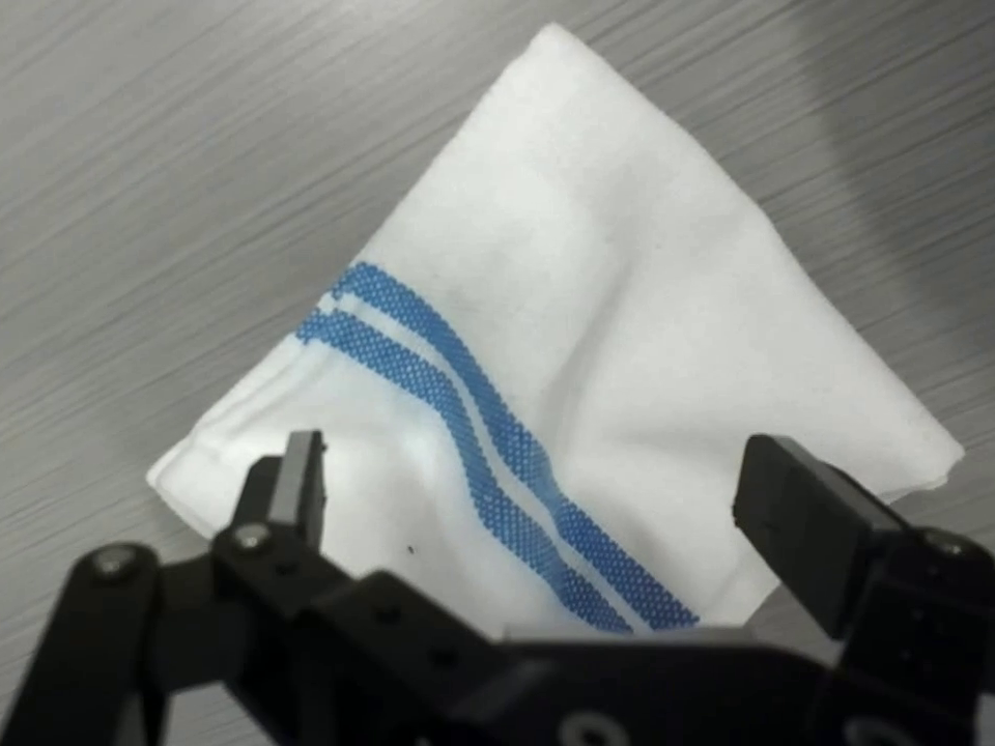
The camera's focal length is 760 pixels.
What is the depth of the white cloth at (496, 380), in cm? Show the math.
True size ~ 14.6 cm
Opposite edges: (357, 257), (754, 609)
Size in the image = sqrt((754 - 357)**2 + (609 - 257)**2) = 531 px
Distance = focal length * true size / size in the image = 760 * 14.6 / 531 = 20.9 cm
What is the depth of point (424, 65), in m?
0.197
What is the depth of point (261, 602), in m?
0.103
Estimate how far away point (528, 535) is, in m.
0.213
